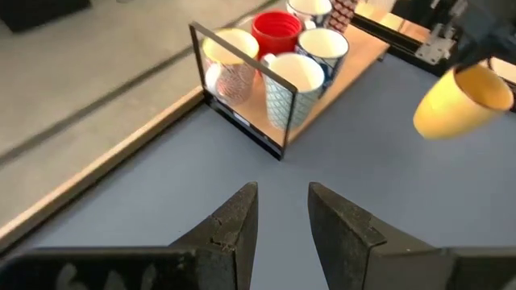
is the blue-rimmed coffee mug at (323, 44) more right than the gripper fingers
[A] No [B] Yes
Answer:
B
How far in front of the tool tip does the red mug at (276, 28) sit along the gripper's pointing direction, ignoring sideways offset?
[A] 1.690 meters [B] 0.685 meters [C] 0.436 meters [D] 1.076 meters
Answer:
C
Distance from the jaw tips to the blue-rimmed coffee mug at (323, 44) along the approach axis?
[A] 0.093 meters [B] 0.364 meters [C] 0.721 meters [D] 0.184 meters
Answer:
B
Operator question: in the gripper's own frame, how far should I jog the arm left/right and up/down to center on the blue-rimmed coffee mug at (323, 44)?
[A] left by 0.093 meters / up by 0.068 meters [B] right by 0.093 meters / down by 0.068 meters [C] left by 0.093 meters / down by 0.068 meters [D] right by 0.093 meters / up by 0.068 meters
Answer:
D
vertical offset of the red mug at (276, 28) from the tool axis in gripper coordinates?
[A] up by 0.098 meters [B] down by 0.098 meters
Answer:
A
